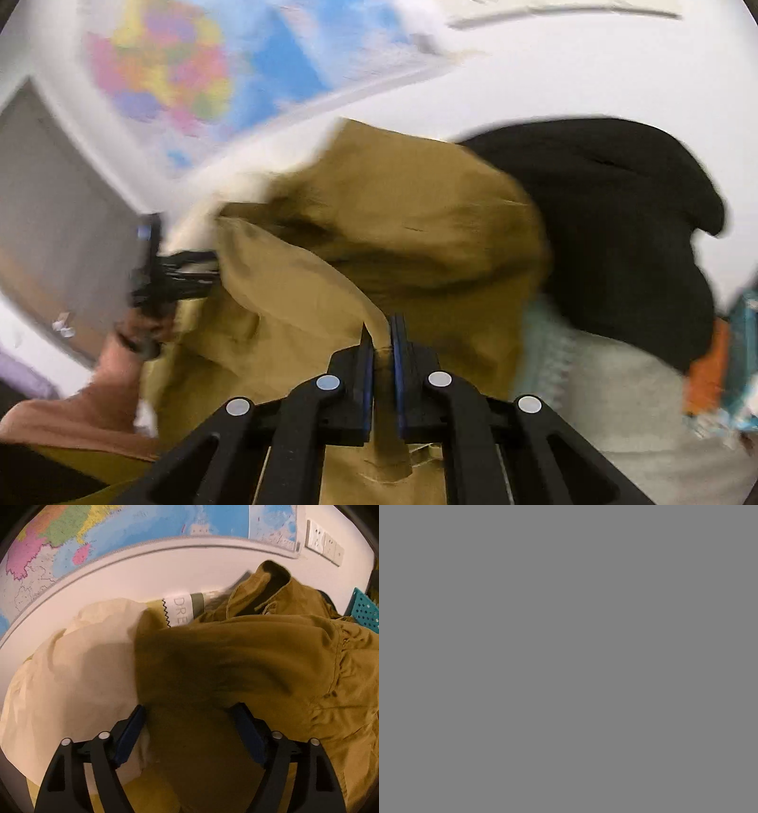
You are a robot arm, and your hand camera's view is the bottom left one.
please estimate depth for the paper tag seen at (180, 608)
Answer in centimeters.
It's about 23 centimeters away.
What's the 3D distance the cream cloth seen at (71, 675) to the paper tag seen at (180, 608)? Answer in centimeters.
About 19 centimeters apart.
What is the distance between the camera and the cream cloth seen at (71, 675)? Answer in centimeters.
It's 11 centimeters away.
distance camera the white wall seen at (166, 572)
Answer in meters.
Estimated at 0.19 meters.
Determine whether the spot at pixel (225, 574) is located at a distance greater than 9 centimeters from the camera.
yes
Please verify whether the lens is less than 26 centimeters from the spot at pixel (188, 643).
yes
